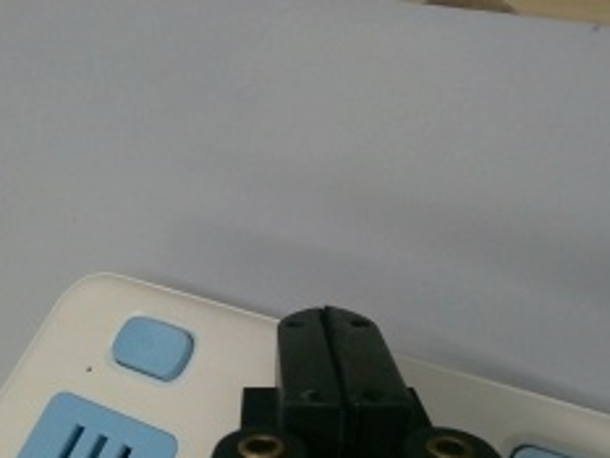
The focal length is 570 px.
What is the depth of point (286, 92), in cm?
19.8
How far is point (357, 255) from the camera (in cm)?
16.0
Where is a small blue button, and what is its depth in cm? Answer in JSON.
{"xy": [155, 346], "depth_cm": 12.6}
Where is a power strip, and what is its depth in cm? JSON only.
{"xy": [116, 409], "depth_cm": 12.1}
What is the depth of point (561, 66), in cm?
17.5
